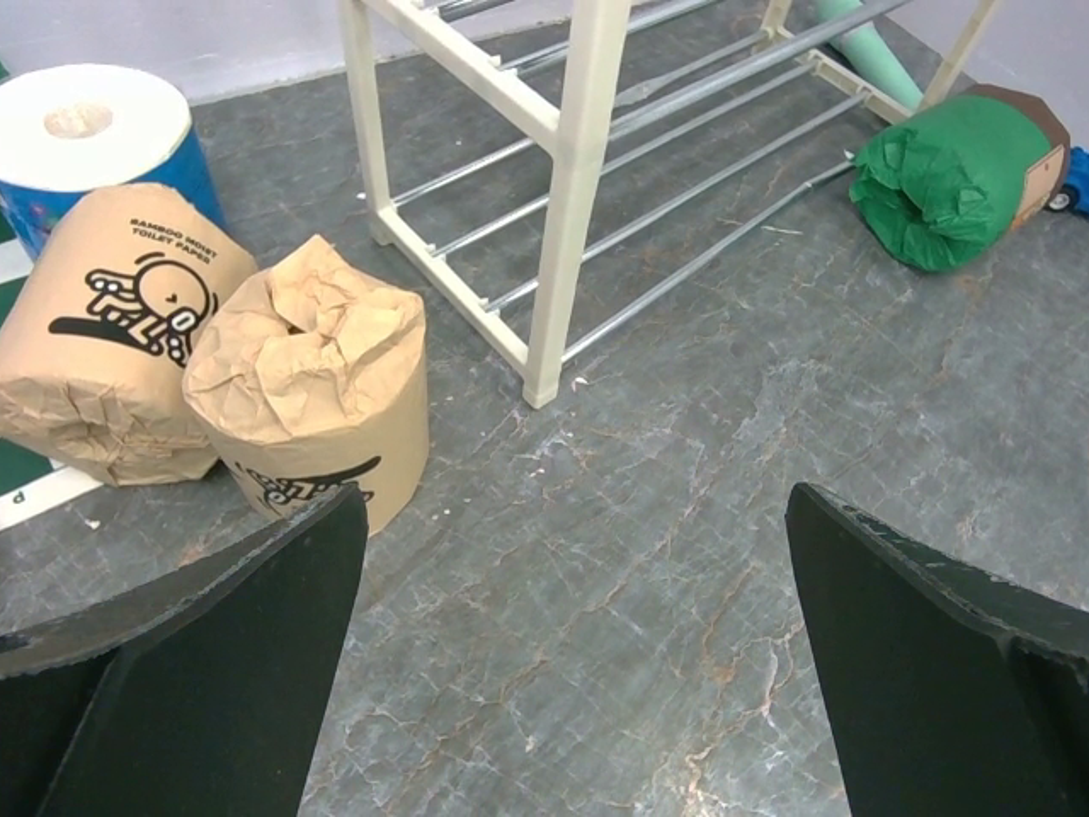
Suppose the robot is aiming for the mint-green tube but is positioned above the tan roll at <140, 268> by mistake. To fix this, should it move right or left?
(a) left (b) right
-> b
Which is nearer the left edge of the frame, the mint-green tube or the tan roll at <140, 268>?
(a) the tan roll (b) the mint-green tube
-> a
Which of the tan roll at <140, 268> or the mint-green tube has the larger y coordinate if y increases downward in the image?
(a) the mint-green tube (b) the tan roll
-> b
